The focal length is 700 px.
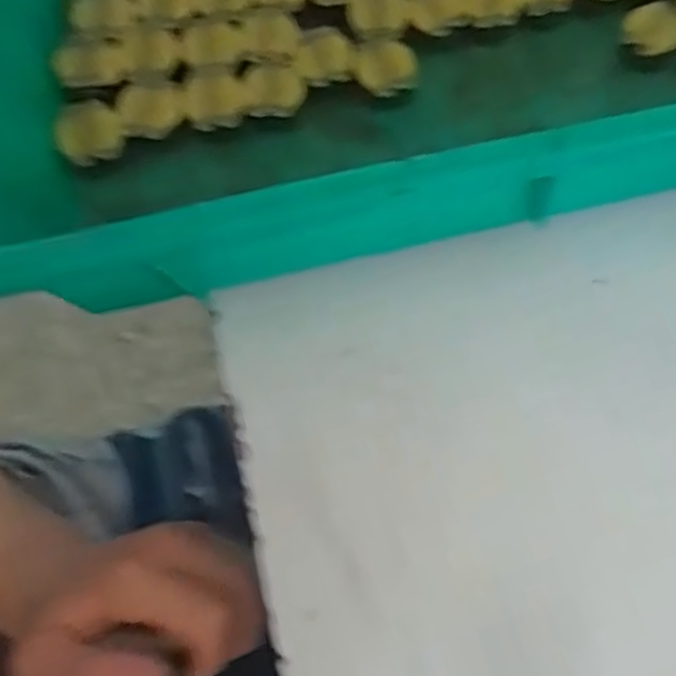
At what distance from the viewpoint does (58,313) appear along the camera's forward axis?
3.971 ft

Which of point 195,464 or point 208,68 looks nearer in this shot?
point 208,68

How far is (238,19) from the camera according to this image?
0.348 metres

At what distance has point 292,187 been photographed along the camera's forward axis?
0.245 m

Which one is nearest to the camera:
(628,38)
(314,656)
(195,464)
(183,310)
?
(314,656)

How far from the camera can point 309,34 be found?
0.336m

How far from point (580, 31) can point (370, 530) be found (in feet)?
0.829

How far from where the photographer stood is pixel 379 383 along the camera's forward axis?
0.996 feet

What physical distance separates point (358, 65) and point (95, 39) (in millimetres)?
125

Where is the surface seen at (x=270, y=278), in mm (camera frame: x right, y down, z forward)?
(-26, -26, 316)

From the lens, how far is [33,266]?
25.4 centimetres

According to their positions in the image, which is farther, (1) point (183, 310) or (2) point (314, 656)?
(1) point (183, 310)

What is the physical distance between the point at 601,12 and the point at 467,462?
0.739 feet

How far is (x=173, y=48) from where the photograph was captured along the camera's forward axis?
1.145 feet

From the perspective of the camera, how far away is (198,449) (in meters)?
0.474

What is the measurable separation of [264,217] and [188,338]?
92.4cm

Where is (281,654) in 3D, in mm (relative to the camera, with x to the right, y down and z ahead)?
(-18, 120, 279)

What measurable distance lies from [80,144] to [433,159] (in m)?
0.169

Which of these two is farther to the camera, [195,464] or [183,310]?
[183,310]

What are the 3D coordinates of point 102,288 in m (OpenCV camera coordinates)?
(-0.081, -0.019, 0.279)

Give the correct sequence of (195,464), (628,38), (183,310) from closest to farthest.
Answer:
(628,38) → (195,464) → (183,310)

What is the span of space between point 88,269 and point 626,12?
26.4cm

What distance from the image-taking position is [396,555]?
295 mm
